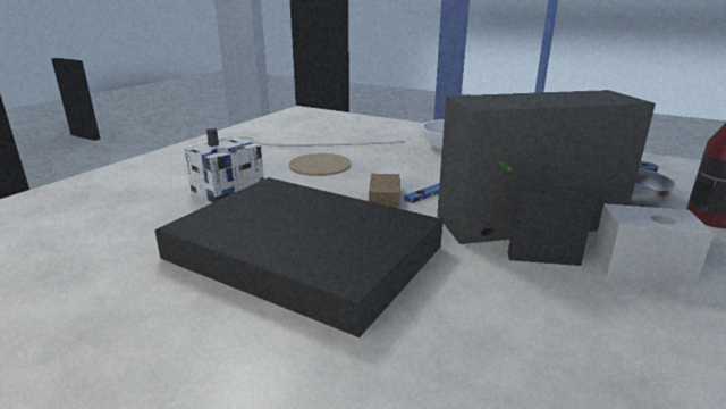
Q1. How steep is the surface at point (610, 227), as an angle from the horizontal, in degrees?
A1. 90 deg

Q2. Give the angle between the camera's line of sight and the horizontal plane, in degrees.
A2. 24 deg

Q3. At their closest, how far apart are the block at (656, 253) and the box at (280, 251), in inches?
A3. 5.7 inches

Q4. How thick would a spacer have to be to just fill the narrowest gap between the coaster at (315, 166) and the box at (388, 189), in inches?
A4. 2.6 inches

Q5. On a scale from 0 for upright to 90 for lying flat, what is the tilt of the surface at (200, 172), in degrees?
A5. 0 deg

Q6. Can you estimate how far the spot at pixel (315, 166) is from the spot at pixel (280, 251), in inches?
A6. 11.3 inches

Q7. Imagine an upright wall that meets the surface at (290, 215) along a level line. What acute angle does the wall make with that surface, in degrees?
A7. 90 deg

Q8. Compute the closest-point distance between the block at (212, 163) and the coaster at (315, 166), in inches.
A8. 2.5 inches

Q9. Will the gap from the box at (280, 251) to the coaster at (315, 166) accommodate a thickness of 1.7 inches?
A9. yes

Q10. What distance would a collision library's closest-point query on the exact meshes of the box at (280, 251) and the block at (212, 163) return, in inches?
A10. 1.5 inches

